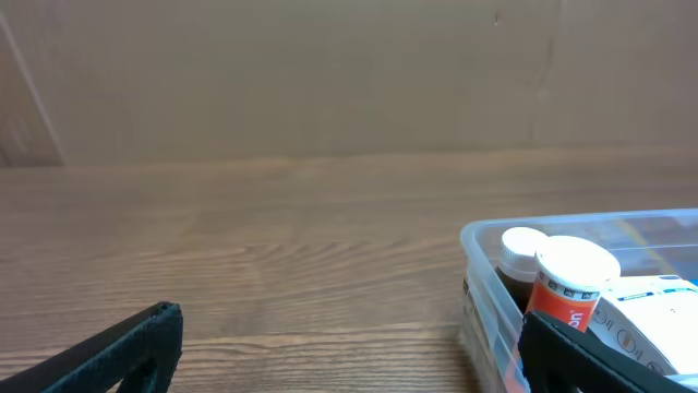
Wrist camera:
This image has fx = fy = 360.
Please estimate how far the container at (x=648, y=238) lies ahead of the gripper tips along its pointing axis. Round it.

0.17 m

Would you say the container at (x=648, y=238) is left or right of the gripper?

Right

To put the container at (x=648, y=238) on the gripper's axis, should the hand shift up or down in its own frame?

Down

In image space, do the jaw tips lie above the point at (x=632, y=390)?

Yes

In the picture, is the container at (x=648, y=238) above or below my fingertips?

Above

